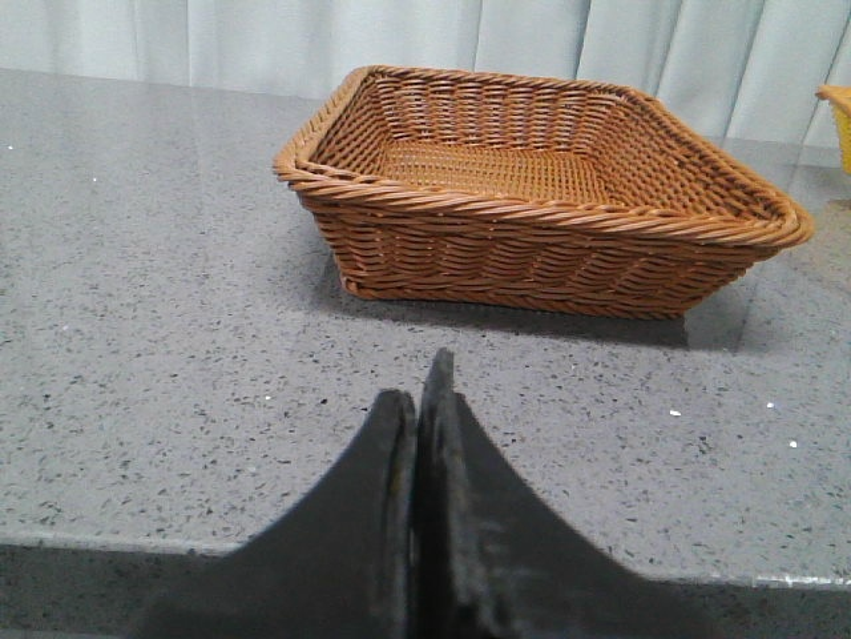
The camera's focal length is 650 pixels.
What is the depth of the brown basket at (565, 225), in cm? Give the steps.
Real size ≈ 23.5 cm
Edges: (277, 174), (806, 213)
Apparent size = √((806 - 277)² + (213 - 174)²) = 530 px
Distance from the camera = focal length × real size / apparent size = 650 × 23.5 / 530 = 28.8 cm
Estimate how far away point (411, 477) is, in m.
0.11
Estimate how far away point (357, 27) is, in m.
0.72
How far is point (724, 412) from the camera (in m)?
0.27
